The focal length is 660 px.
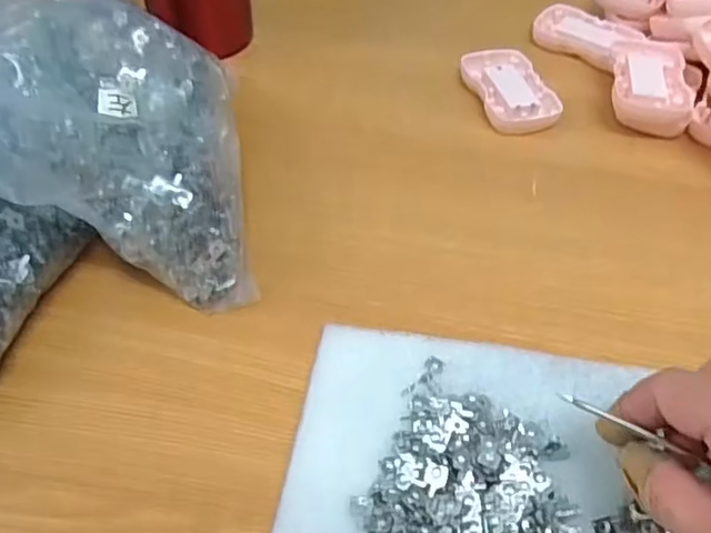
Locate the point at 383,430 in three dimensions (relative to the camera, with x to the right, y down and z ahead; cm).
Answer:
(1.4, 7.9, 32.1)

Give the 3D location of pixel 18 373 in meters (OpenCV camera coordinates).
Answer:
(-0.177, 0.056, 0.348)

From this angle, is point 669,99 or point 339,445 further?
point 669,99

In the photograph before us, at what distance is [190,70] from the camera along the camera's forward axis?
415 millimetres

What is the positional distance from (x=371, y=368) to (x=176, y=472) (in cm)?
10.8

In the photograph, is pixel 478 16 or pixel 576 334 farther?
pixel 478 16

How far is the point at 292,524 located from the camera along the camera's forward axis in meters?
0.29

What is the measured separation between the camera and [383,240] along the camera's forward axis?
1.374 feet

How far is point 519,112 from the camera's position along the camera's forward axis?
498 millimetres

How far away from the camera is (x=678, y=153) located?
490mm

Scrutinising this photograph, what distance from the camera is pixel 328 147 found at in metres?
0.48

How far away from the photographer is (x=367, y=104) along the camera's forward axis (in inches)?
20.22

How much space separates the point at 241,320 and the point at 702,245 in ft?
0.98

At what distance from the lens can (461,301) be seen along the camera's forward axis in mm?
390

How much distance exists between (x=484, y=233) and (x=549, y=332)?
0.267 ft

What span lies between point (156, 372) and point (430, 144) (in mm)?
258

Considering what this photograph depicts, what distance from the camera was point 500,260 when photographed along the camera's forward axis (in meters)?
0.41

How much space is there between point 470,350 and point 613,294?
0.10 m

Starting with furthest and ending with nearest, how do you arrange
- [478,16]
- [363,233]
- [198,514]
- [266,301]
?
[478,16] → [363,233] → [266,301] → [198,514]

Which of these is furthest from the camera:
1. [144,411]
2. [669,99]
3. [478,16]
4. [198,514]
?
[478,16]

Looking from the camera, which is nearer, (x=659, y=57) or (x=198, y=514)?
(x=198, y=514)

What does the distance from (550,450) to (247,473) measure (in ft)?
0.48

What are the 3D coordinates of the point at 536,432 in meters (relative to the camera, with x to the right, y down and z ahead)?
(0.088, 0.081, 0.324)
